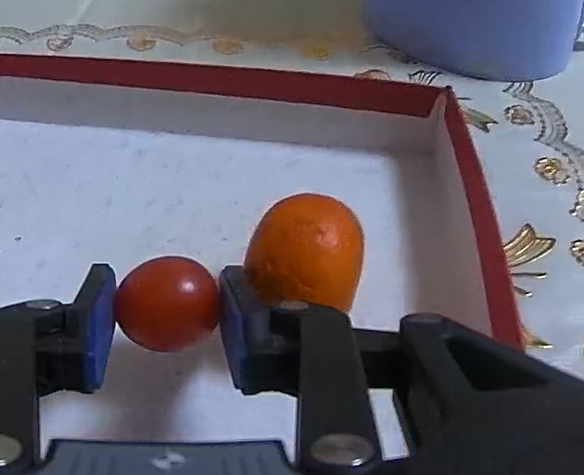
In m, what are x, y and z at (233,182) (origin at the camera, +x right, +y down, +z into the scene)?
(-0.024, -0.023, 0.247)

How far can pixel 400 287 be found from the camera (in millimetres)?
212

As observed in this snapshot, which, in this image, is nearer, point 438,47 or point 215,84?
point 215,84

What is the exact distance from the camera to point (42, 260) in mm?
207

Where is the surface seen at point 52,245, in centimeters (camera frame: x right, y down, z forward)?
(-8.9, 0.4, 21.2)

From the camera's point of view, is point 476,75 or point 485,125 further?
point 476,75

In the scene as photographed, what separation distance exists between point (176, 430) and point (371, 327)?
7.1cm

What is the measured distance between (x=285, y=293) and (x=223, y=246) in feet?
0.193

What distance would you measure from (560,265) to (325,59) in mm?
188

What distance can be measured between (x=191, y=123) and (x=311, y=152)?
5.6 cm

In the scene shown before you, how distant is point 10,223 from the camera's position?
0.219m

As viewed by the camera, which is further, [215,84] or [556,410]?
[215,84]

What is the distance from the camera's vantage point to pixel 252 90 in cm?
25.6

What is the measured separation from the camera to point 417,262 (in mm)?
221

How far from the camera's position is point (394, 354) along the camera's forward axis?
3.86 inches

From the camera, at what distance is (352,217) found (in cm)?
17.8

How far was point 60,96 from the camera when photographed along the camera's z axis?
260mm
